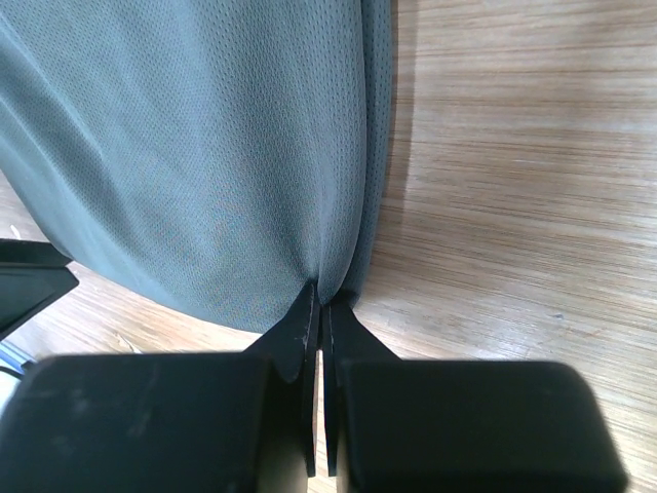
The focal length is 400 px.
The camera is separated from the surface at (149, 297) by 206 mm.
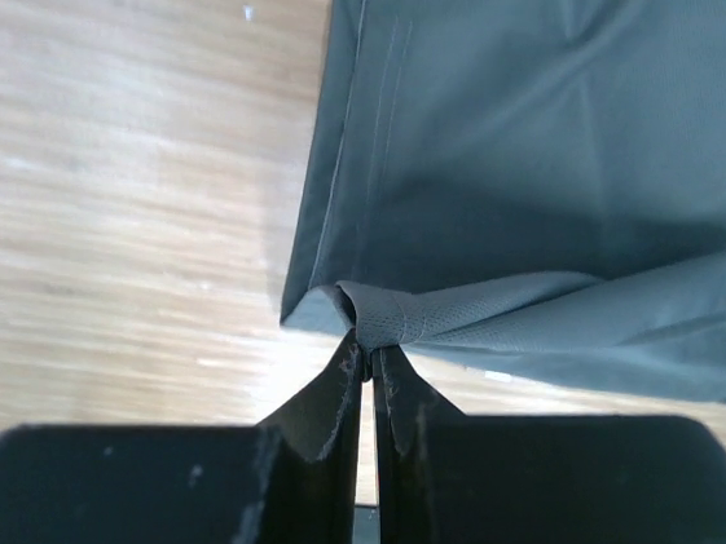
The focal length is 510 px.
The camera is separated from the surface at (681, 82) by 216 mm.
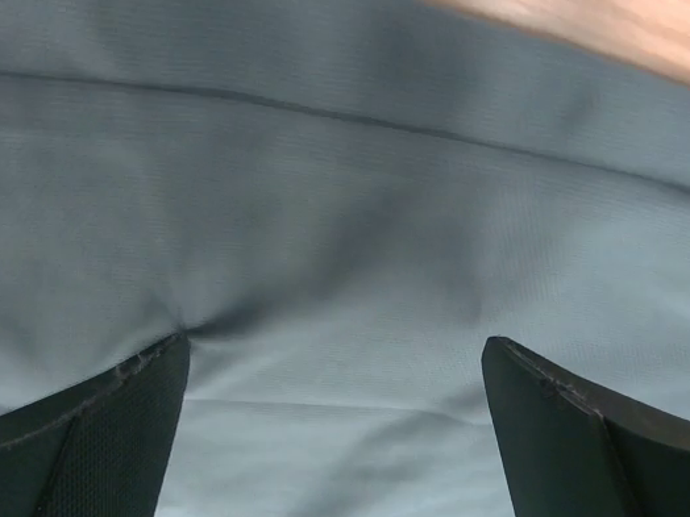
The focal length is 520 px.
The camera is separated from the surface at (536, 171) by 130 mm.
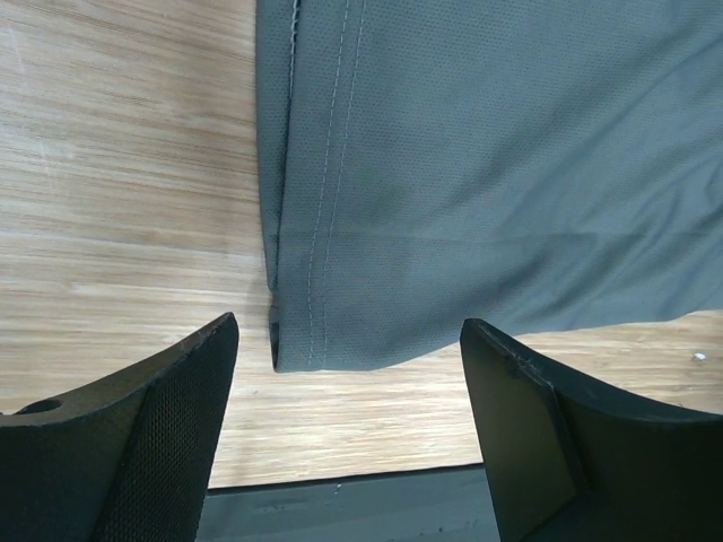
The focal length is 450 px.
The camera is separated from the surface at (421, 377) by 240 mm.
